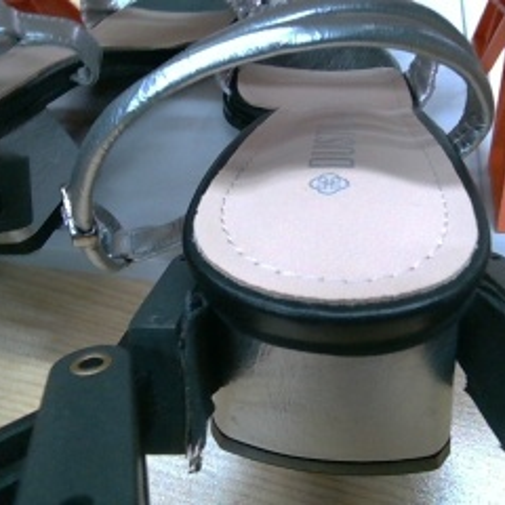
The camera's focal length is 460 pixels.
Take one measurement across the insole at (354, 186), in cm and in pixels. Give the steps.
Physical size ≈ 4.9 cm
Opposite edges: (212, 184), (464, 189)
Apparent size = √((464 - 212)² + (189 - 184)²) = 252 px
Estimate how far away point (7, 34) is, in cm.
13.7
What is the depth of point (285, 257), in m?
0.075
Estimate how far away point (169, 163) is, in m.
0.200
